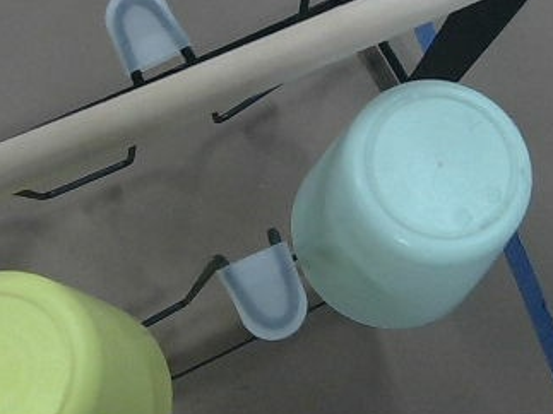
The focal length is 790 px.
Question: Regarding the picture, is the light wooden rod located at (161, 106) down or up from the green cup located at (416, 206)?
Answer: up

Question: With the green cup located at (416, 206) as the goal, is the required motion of the light wooden rod located at (161, 106) to the left or to the right in the image?
Answer: right

Question: Based on the image, is the green cup located at (416, 206) more than 10 centimeters across?
Answer: no

